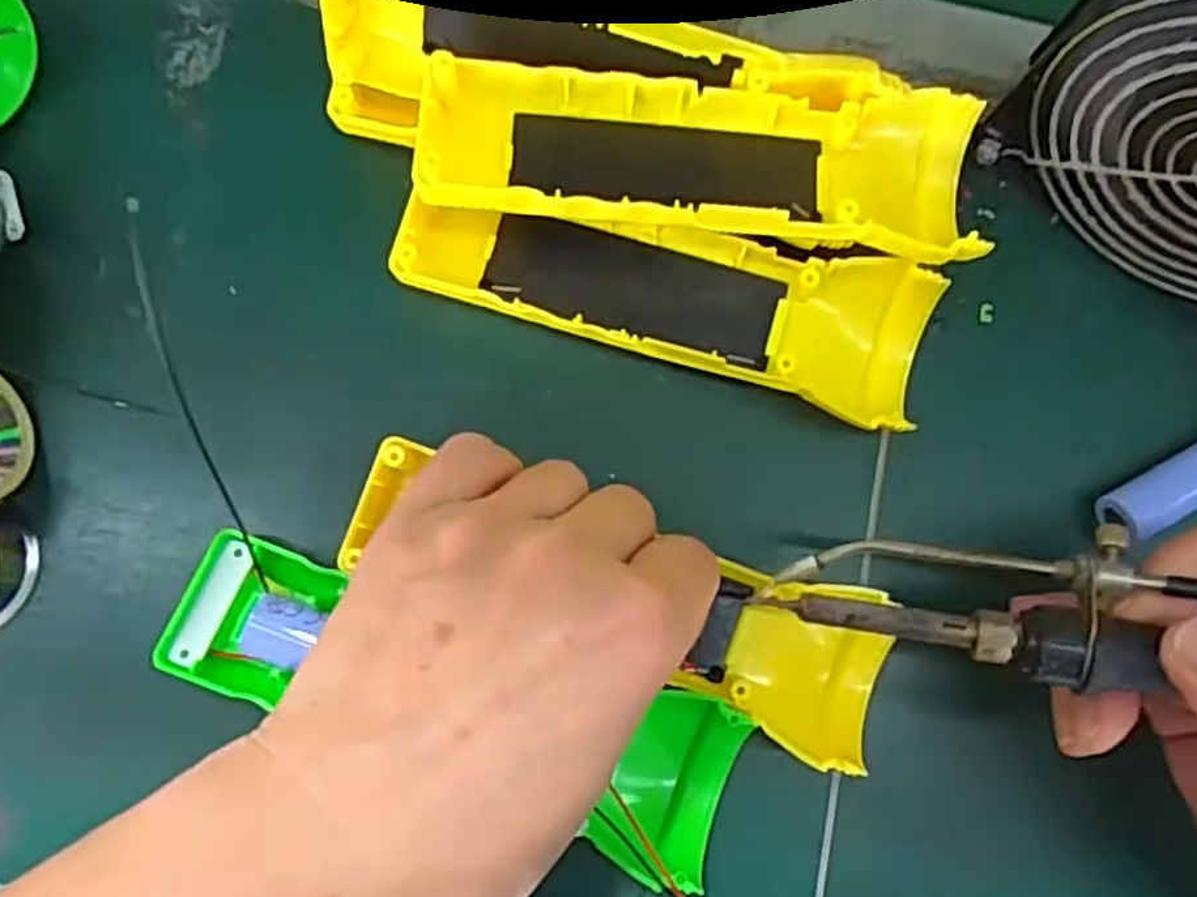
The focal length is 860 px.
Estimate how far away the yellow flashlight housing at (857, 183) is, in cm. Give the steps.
Edges: (418, 136), (960, 176)
Real size ≈ 16.4 cm
Apparent size = sqrt((960 - 418)^2 + (176 - 136)^2) = 543 px
Depth = focal length * real size / apparent size = 860 * 16.4 / 543 = 26.0 cm
